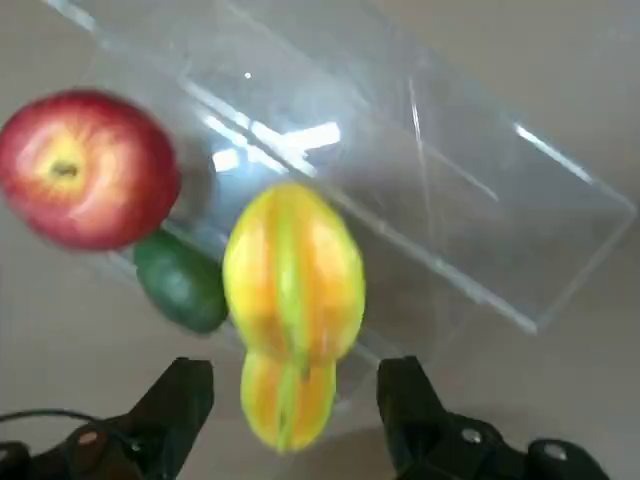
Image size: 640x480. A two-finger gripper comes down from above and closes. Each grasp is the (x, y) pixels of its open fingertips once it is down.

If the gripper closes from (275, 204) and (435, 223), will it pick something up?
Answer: No

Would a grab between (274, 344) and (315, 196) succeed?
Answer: No

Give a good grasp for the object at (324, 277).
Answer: [[214, 274], [374, 271]]

